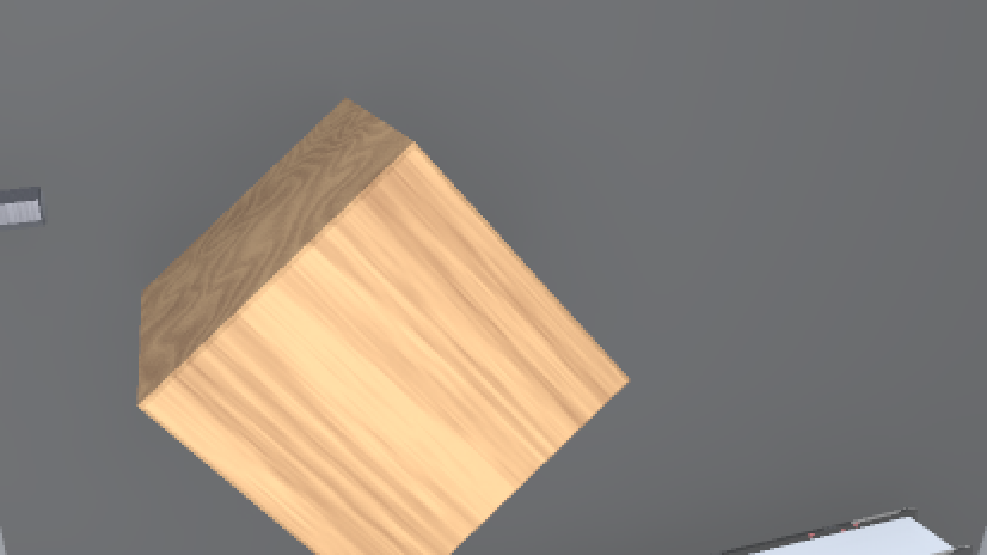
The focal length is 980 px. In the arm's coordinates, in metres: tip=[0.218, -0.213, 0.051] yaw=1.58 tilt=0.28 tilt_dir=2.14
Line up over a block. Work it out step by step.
Block: at (366, 355)
Going straight down, the gripper lands at: (411, 373)
Error right in the picture ~ -0.006 m
Error up in the picture ~ 0.003 m
Picture right, in the arm's axes = (cos(yaw), sin(yaw)) = (cos(1.58), sin(1.58)) = (-0.009, 1.000)
Picture up, in the arm's axes = (-sin(yaw), cos(yaw)) = (-1.000, -0.009)
Move = error right * picture right + error up * picture up = -0.006 * (-0.009, 1.000) + 0.003 * (-1.000, -0.009) = (-0.003, -0.006) m
New position = tip + move = (0.218, -0.213) + (-0.003, -0.006) = (0.215, -0.219) m
Distance to move = sqrt((-0.003)**2 + (-0.006)**2) = 0.007 m
Already lined up (within 0.02 m)? 0.007 < 0.02, so yes
